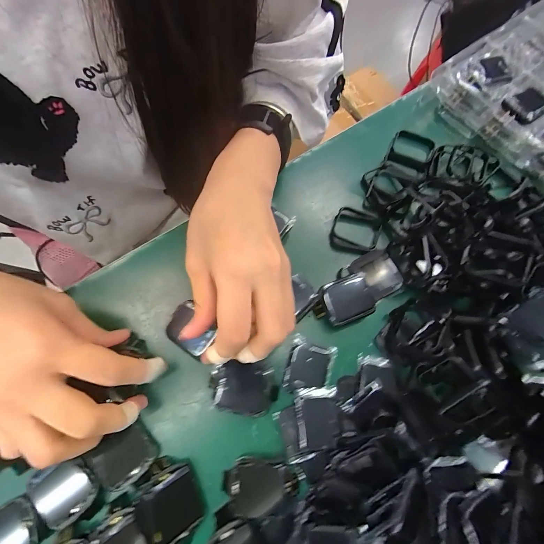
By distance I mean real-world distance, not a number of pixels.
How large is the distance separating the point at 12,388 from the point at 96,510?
114 millimetres

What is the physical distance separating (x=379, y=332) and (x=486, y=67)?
315mm

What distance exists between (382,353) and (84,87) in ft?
0.94

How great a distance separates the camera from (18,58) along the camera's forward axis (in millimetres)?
152

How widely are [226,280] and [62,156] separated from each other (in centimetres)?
15.9

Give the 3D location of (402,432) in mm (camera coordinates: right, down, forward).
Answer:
(87, 108, 186)

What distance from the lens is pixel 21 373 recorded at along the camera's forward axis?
0.467 feet

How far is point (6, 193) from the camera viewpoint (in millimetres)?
227

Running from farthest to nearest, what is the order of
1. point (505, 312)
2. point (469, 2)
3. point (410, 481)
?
point (469, 2) → point (505, 312) → point (410, 481)

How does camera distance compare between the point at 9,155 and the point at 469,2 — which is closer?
the point at 9,155

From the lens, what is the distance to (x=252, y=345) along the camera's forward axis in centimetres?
17.1

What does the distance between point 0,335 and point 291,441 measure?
187 mm

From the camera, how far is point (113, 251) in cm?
30.8

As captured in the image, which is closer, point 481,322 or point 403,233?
point 481,322

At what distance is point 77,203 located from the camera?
0.26 m

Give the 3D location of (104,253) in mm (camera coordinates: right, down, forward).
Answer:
(-184, -20, 302)

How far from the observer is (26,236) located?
369 mm

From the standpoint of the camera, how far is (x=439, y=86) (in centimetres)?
30.6

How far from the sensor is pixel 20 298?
6.27 inches

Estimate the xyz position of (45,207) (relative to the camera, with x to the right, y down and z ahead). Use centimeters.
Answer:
(-19.6, -5.6, 23.9)

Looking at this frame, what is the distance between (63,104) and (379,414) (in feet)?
0.99

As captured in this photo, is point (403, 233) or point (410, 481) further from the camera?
point (403, 233)

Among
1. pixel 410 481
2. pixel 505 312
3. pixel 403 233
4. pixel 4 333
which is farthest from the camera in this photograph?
pixel 403 233
